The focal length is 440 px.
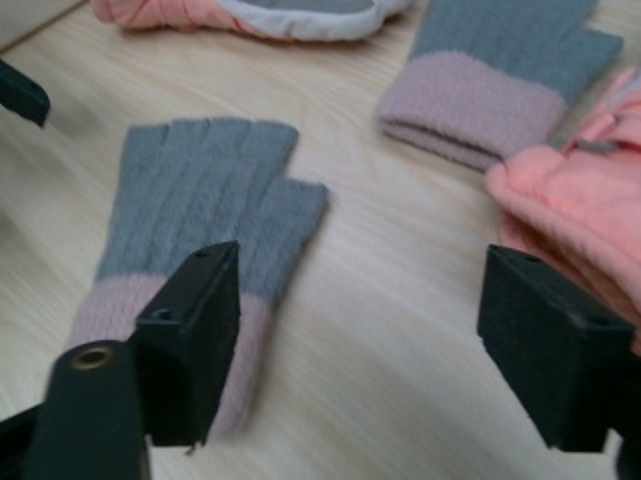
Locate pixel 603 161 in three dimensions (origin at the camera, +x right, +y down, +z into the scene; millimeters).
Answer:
(97, -27, 149)

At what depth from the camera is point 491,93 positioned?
0.684ft

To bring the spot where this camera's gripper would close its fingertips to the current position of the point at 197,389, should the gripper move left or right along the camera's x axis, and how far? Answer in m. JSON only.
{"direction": "left", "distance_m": 0.028}

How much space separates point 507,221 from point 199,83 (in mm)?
194

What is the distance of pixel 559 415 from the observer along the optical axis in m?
0.072

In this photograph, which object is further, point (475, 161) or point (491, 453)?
point (475, 161)

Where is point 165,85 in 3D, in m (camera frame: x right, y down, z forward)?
(-0.096, -0.096, 0.268)

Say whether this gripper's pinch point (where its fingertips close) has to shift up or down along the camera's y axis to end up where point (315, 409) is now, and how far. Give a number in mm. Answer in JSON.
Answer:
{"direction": "down", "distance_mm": 56}

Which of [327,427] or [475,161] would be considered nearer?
[327,427]

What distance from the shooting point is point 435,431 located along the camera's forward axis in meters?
0.152

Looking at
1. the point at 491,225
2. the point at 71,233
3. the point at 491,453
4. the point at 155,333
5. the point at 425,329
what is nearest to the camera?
the point at 155,333

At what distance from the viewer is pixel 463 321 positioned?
0.561 ft

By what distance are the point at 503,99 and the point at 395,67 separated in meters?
0.071

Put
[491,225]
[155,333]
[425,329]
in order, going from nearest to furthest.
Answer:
[155,333]
[425,329]
[491,225]

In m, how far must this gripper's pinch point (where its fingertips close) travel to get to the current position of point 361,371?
0.069

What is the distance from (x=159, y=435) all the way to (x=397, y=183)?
6.43 inches

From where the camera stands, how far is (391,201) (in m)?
0.204

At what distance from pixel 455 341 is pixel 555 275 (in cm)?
8.9

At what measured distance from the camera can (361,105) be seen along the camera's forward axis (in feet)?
0.784

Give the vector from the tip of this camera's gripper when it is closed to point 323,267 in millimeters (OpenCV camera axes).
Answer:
(-7, 5, 78)

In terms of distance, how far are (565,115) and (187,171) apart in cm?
18.9

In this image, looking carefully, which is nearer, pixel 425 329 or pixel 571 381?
pixel 571 381

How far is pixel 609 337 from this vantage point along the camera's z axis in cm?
6.6

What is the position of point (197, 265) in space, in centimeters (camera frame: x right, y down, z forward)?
(-2.5, 0.5, 8.9)

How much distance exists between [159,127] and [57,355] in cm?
12.5

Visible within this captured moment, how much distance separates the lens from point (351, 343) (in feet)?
0.564

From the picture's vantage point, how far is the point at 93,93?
0.273 metres
